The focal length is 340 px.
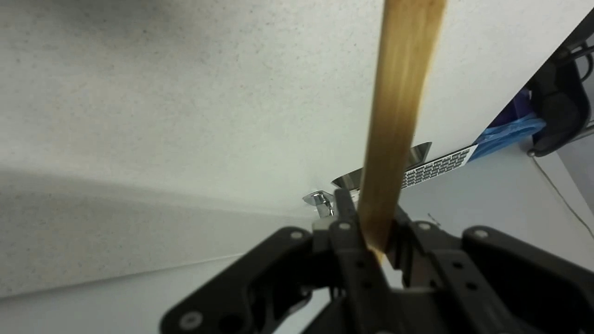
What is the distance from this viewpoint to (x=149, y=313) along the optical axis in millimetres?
431

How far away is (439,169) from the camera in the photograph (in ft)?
4.115

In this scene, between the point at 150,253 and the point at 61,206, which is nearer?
the point at 61,206

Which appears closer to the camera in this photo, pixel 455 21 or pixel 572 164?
pixel 455 21

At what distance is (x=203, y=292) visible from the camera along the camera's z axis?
0.093 m

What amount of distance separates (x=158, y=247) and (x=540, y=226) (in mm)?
1932

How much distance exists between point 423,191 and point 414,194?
55 mm

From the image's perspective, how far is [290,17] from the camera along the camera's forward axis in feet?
0.764

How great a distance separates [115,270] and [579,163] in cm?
221.1

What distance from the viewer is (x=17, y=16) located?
16.7 cm

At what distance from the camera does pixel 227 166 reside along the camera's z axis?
0.479m

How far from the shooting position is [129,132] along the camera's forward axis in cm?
30.5

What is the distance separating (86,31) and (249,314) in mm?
184

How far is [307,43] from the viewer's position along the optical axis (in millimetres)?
268

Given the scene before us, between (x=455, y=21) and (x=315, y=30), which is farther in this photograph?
(x=455, y=21)

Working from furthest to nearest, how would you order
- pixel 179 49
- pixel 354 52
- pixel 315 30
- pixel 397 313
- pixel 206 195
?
pixel 206 195, pixel 354 52, pixel 315 30, pixel 179 49, pixel 397 313

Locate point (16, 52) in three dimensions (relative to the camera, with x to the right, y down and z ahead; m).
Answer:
(-0.154, -0.063, 0.186)

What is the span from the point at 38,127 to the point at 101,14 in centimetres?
12.6

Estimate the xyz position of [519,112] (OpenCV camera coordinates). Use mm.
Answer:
(878, -223, 1356)

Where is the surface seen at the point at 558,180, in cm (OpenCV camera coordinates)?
(137.1, 6.5, 179.4)

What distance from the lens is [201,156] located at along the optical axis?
1.361 ft

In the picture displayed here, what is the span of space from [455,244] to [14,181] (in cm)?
36.9

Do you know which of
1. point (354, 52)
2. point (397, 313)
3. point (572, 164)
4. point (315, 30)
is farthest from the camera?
point (572, 164)
